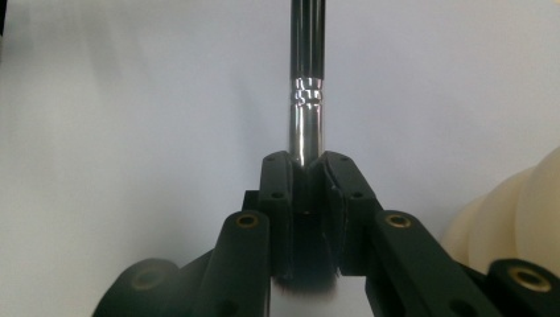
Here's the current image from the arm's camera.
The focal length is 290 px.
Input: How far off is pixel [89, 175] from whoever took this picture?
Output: 21.0 cm
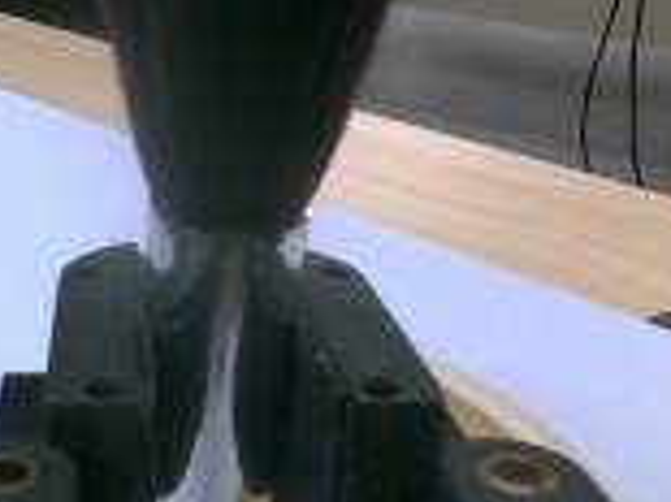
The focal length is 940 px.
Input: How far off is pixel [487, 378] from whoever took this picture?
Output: 29.4 cm
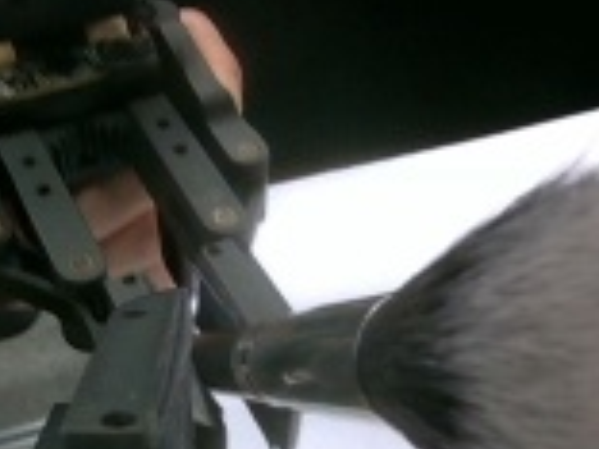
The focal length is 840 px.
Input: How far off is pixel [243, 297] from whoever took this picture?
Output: 16.0 cm
